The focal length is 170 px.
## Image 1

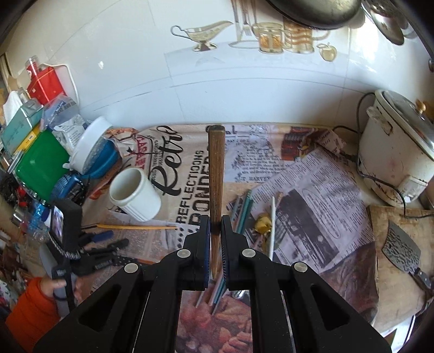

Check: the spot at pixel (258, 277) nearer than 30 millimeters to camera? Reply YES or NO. NO
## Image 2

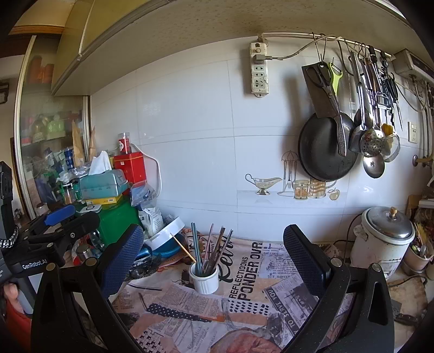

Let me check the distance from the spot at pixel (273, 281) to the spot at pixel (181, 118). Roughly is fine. around 696 millimeters
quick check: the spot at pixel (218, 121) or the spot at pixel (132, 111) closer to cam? the spot at pixel (218, 121)
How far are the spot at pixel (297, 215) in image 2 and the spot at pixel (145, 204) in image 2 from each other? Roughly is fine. around 584 millimeters
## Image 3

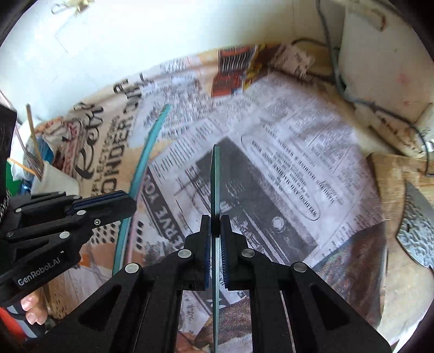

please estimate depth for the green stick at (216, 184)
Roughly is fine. around 133 millimeters
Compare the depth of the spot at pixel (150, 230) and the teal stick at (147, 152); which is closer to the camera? the spot at pixel (150, 230)
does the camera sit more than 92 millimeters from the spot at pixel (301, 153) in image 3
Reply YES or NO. YES
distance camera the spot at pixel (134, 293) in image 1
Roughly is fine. around 52 millimeters
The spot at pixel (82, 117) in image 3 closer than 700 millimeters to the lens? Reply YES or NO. YES
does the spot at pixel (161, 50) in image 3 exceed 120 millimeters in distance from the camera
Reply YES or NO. YES
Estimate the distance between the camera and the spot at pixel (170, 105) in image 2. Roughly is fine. around 625 millimeters
